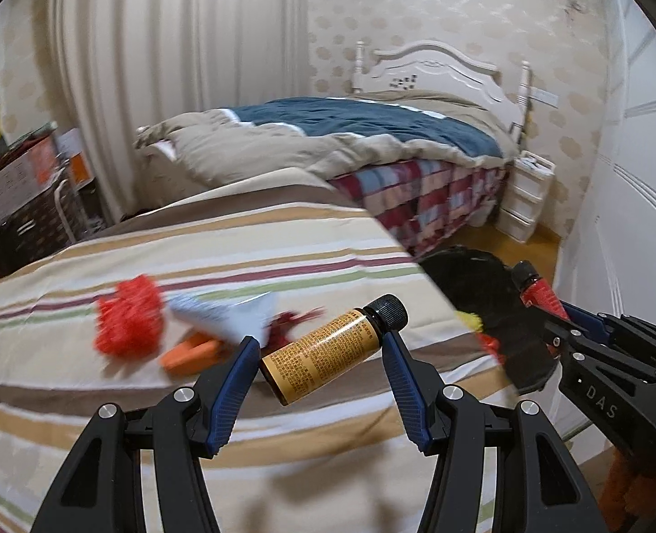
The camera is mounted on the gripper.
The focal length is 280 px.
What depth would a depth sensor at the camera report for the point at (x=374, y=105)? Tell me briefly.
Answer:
61.4 inches.
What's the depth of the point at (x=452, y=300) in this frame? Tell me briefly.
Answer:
18.9 inches from the camera.
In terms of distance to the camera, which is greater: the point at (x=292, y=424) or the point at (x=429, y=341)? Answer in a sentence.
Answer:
The point at (x=429, y=341) is further.
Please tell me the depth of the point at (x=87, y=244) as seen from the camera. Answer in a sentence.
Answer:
I'd say 11.9 inches.
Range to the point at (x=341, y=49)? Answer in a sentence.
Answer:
I'd say 81.0 inches.
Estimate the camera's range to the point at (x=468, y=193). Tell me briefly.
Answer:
About 43.0 inches from the camera.
